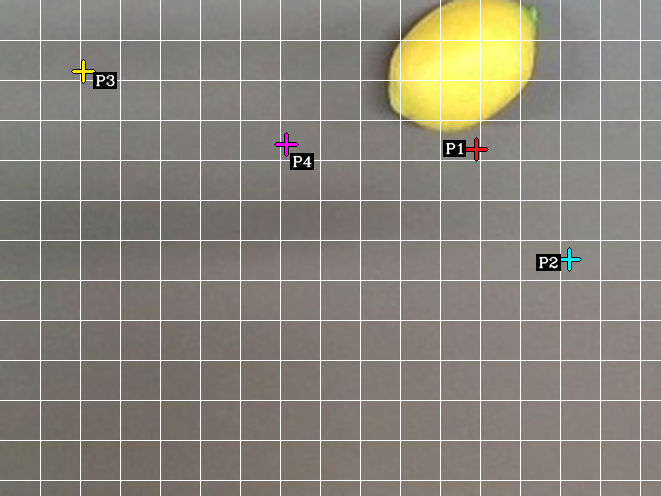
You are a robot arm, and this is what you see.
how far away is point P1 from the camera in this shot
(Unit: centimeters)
56.1 centimetres.

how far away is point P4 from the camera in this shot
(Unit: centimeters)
Around 57.6 centimetres.

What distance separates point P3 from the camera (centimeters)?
Maybe 57.8 centimetres.

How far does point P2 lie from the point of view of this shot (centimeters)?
Its depth is about 57.4 centimetres.

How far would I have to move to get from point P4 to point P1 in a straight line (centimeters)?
11.2 centimetres

